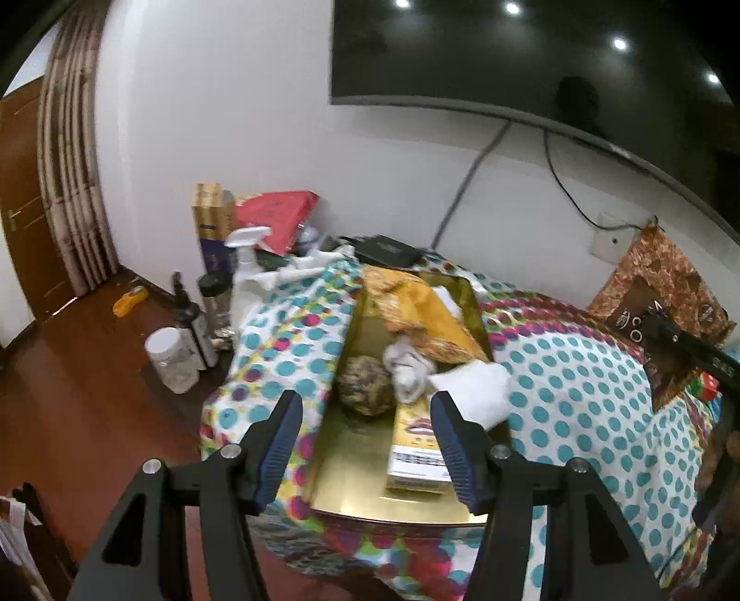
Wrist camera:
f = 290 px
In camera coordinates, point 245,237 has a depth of 46 centimetres.
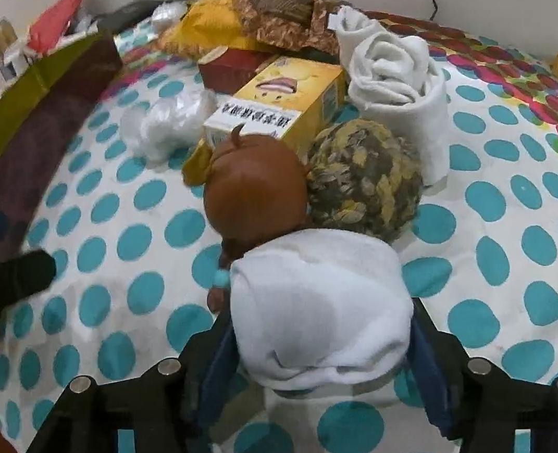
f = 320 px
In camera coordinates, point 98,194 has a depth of 20 centimetres.
